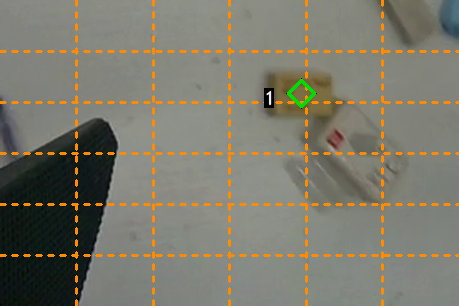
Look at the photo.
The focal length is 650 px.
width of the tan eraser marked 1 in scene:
2.3 cm.
